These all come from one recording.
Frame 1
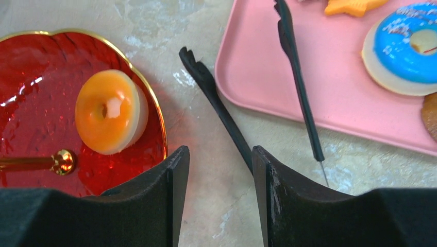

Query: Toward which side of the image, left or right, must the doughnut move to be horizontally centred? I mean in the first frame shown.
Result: Right.
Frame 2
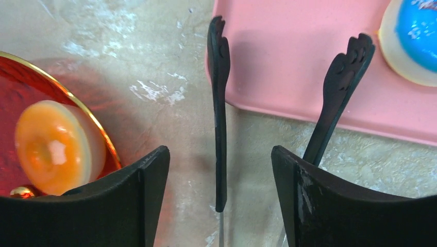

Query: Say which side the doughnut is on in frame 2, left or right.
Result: Left.
